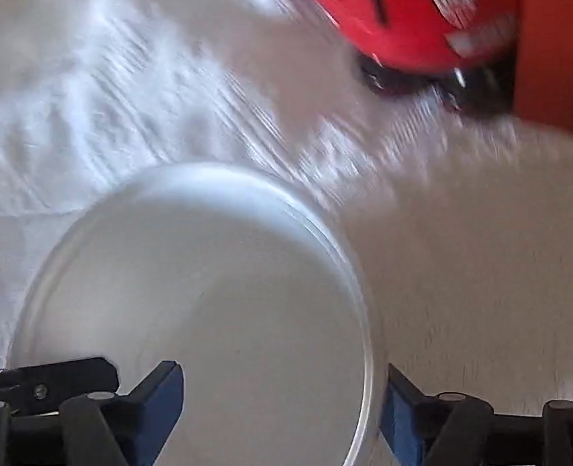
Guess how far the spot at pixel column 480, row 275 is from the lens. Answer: 19.9 centimetres
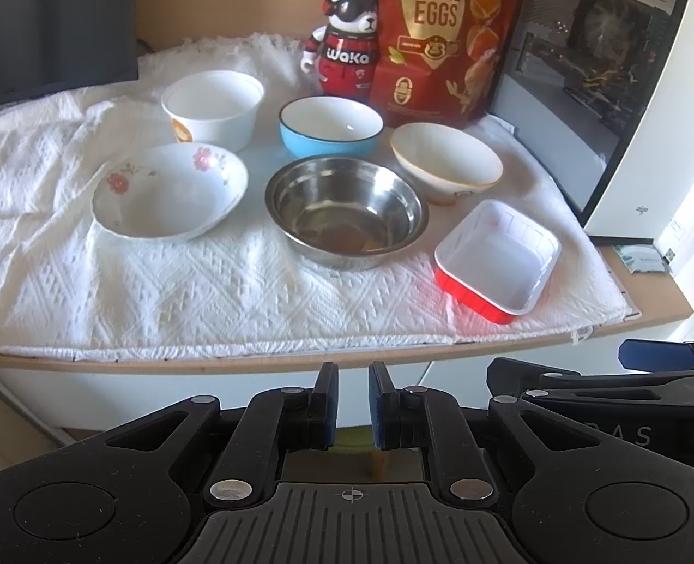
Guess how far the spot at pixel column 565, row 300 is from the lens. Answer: 43.1 centimetres
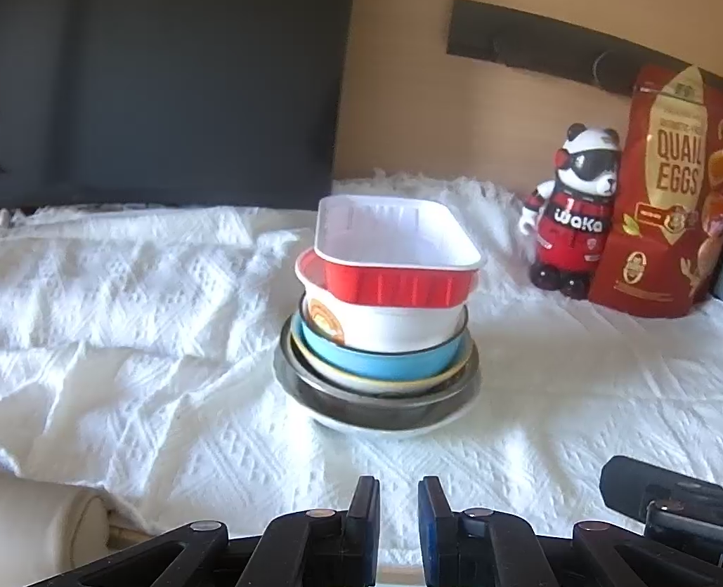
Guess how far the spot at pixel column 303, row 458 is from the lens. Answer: 39.9 centimetres
